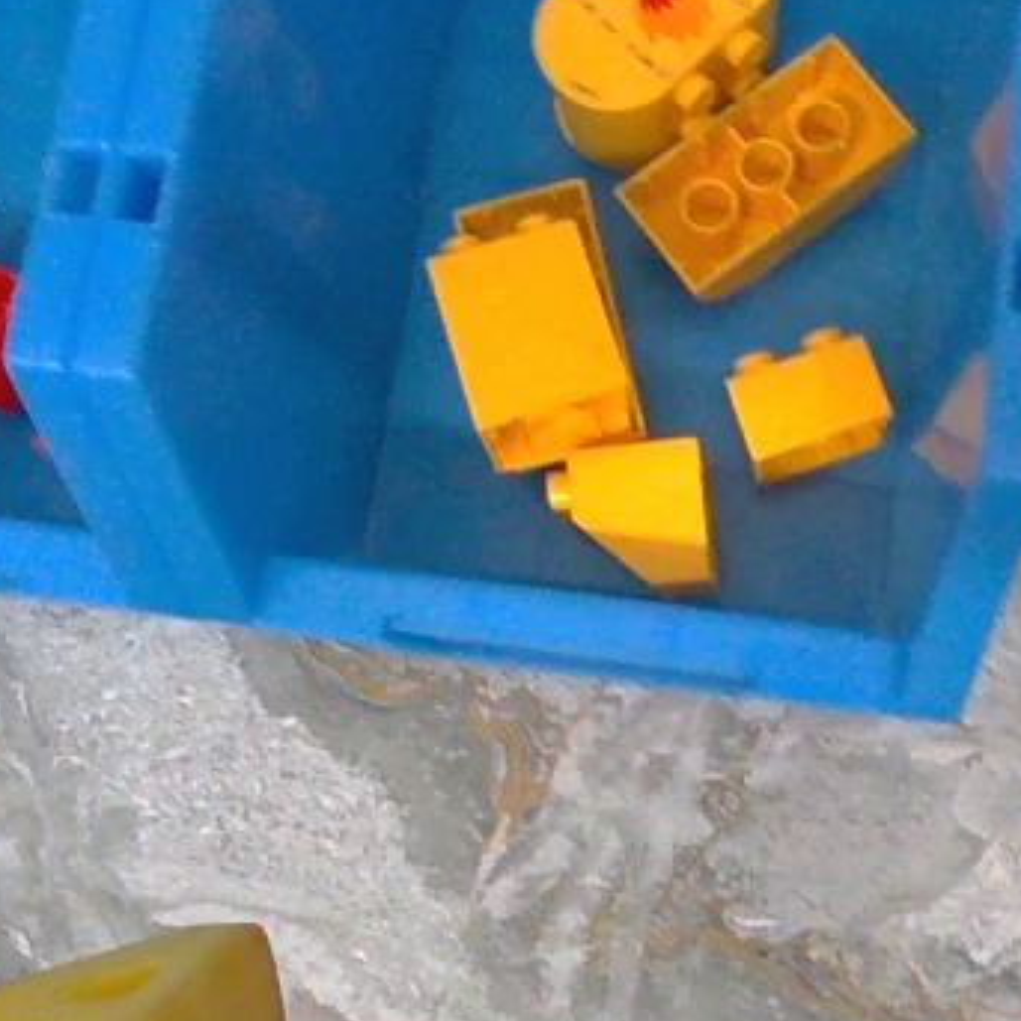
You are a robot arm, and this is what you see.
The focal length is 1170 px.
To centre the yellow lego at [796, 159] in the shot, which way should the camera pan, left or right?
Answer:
right
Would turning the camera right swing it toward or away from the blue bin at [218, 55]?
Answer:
away from
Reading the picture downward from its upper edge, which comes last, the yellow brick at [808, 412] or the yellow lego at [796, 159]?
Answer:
the yellow brick
